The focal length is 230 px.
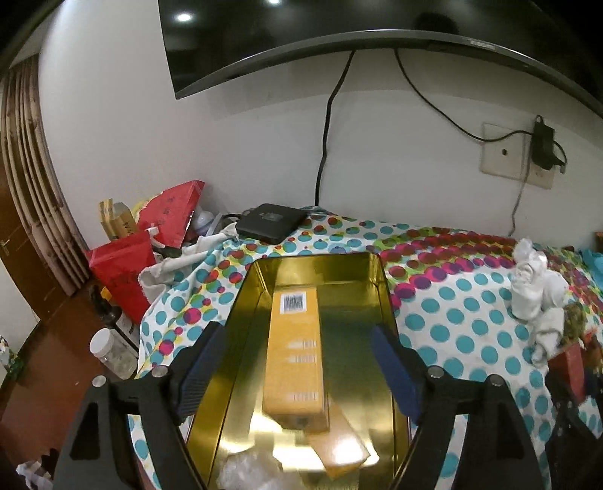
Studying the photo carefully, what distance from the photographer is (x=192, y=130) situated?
0.435m

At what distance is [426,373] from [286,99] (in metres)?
0.423

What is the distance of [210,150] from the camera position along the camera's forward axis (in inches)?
18.00

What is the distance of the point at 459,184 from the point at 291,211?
321mm

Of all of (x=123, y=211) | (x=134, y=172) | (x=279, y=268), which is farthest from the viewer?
(x=134, y=172)

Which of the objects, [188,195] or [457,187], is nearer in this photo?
[457,187]

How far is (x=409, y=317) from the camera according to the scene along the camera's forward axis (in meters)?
0.238

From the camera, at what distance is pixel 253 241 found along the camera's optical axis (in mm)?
403

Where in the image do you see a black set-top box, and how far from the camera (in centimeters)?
(271,222), 41.9 centimeters

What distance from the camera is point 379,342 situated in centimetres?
10.2

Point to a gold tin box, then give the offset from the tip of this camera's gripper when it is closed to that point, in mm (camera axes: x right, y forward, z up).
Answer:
[384, 286], offset (87, 87, 9)

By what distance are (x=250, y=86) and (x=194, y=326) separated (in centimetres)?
41.9

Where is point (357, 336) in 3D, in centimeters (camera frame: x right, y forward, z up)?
(6.4, 23.3, -8.1)

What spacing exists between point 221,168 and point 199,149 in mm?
80

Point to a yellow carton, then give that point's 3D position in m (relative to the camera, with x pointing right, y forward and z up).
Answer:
[296,350], at (-0.001, 0.119, -0.049)

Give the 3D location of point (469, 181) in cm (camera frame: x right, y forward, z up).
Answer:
(28.8, 29.4, 13.2)

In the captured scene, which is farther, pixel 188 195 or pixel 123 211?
pixel 188 195

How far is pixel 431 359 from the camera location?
191 mm

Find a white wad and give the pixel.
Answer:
(249,471)

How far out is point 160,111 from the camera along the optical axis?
1.380 ft

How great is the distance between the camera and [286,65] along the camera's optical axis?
289 millimetres
